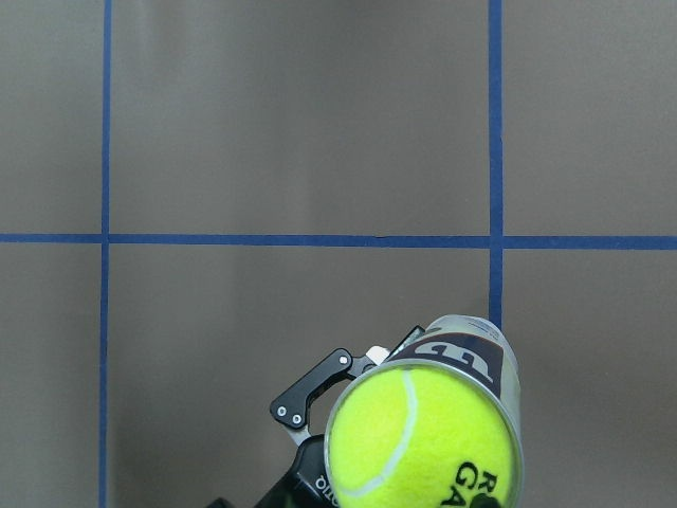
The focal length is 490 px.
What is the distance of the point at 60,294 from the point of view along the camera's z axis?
0.544 m

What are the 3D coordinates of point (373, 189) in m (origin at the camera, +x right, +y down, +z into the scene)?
(0.030, -0.054, 0.420)

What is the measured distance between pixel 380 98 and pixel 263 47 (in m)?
0.127

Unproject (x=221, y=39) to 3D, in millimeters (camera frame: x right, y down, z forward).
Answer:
(-113, -205, 471)

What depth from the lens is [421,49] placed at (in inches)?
15.97

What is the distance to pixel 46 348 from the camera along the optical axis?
552 mm

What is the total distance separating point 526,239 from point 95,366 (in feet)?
1.491

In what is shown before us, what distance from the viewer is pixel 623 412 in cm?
35.7

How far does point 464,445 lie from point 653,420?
29.2 centimetres

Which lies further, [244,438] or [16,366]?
[16,366]

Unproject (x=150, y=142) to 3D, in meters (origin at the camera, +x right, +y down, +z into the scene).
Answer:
(-0.193, -0.113, 0.501)

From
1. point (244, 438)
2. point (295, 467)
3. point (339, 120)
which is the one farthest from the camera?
point (244, 438)

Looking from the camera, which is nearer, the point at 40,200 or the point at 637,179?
the point at 637,179

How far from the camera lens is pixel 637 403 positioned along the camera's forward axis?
35.4 cm

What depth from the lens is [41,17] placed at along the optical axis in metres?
0.552

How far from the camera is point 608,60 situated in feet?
1.177

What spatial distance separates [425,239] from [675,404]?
21.4 cm

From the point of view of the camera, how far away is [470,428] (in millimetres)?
142

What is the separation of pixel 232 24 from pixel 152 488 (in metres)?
0.471

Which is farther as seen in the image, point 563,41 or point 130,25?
point 130,25

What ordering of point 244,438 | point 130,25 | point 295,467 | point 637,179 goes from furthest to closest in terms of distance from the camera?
1. point 130,25
2. point 244,438
3. point 637,179
4. point 295,467

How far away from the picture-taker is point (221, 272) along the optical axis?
0.473 m

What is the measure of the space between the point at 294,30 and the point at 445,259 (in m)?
0.249
